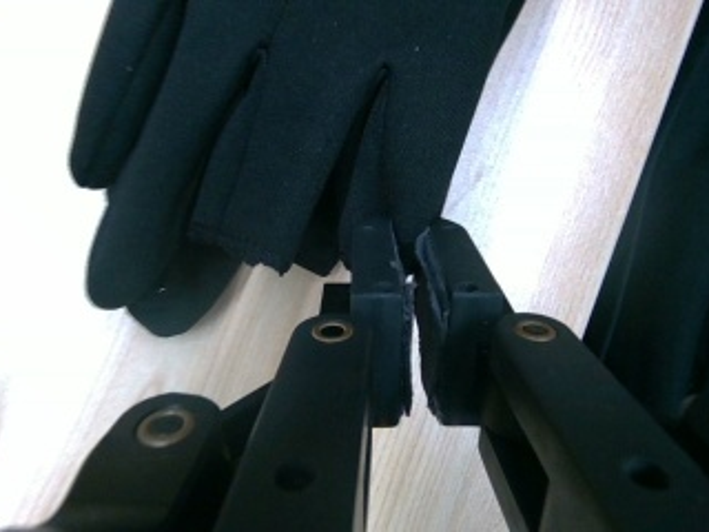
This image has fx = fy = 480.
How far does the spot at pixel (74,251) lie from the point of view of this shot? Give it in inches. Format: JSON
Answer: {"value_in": 5.9}
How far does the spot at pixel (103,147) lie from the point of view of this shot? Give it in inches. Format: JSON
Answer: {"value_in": 5.3}
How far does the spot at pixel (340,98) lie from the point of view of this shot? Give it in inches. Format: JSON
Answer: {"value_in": 5.2}
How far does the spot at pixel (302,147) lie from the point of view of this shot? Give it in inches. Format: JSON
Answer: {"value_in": 5.3}
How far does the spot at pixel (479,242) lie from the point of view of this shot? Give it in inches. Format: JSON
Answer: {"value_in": 6.2}
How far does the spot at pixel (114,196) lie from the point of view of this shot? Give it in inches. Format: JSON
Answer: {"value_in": 5.3}
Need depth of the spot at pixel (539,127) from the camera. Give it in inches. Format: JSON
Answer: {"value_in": 6.2}
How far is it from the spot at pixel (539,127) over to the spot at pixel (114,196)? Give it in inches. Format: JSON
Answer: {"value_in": 5.2}
